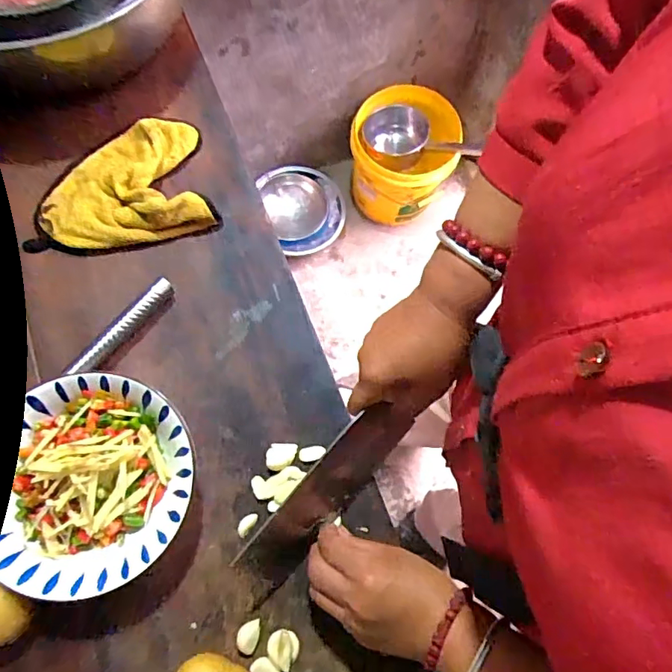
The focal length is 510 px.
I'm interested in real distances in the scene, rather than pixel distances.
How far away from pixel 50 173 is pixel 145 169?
11.0 centimetres

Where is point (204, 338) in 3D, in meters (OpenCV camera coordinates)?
(-0.133, 0.003, 0.510)

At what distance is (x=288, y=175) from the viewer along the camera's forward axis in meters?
1.353

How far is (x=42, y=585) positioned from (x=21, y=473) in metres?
0.095

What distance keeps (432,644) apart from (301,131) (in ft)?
3.798

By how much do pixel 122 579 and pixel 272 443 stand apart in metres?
0.166

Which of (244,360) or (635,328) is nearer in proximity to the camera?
(635,328)

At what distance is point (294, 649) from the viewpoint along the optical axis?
1.431 feet

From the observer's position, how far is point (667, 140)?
158mm

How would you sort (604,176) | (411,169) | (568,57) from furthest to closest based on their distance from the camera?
(411,169) → (568,57) → (604,176)

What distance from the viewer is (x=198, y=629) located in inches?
17.40

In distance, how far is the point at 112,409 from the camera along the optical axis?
0.451 meters

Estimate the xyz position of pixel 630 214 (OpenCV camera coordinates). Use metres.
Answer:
(0.096, -0.040, 0.166)

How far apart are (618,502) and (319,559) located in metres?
0.308

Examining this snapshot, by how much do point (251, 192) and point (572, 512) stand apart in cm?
48.3

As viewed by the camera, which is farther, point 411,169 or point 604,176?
point 411,169

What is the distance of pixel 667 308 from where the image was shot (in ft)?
0.491

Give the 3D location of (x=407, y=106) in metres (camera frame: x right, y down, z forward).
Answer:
(0.182, -0.587, 1.297)

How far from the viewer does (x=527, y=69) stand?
0.322 meters

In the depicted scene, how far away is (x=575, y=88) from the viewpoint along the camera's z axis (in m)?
0.299

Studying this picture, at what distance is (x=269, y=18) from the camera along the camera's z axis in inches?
38.66

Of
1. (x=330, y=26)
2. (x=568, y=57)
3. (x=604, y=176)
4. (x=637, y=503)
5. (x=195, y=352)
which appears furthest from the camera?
(x=330, y=26)

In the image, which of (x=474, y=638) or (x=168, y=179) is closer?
(x=474, y=638)
